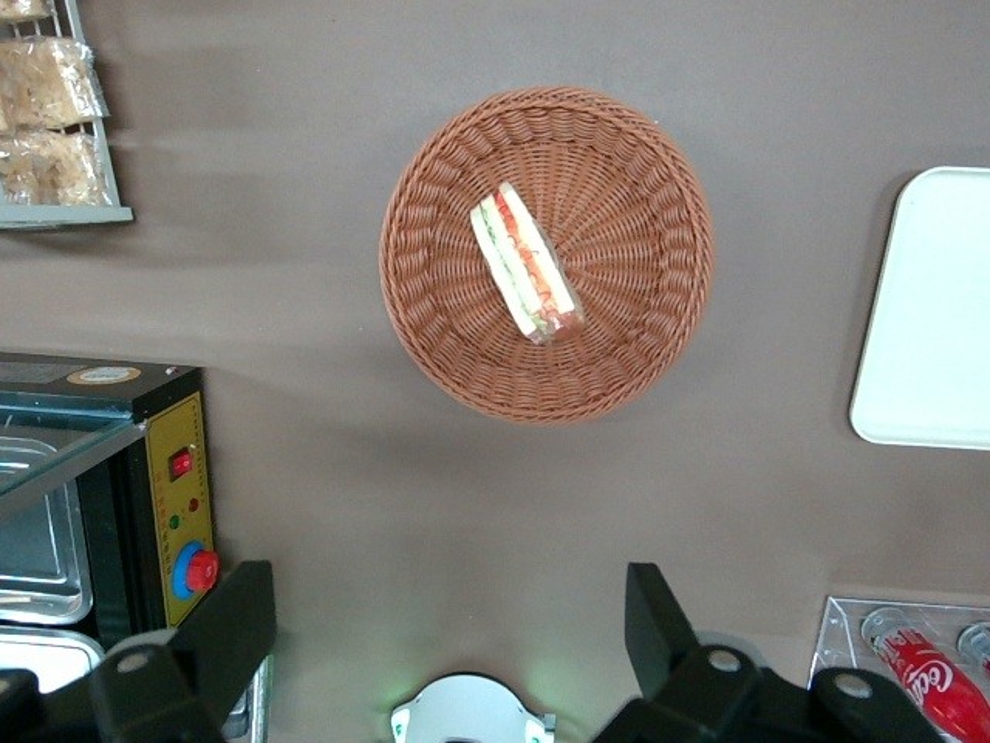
from the fingertips, is the basket at pixel (652, 335) under 70 cm away
(Y/N) Answer: Y.
